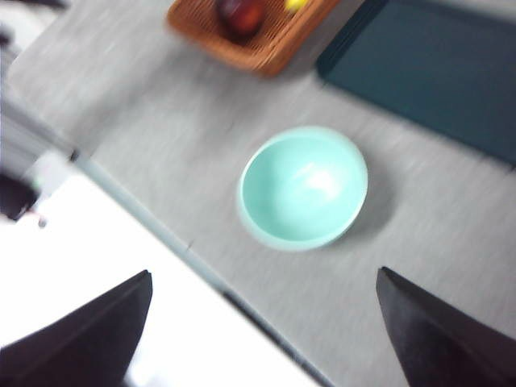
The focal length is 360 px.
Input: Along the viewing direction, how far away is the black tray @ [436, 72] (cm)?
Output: 39.0 cm
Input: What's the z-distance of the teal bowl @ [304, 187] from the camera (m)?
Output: 0.391 m
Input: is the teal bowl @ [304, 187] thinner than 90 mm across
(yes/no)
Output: no
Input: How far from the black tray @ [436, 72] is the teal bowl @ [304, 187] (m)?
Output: 0.186 m
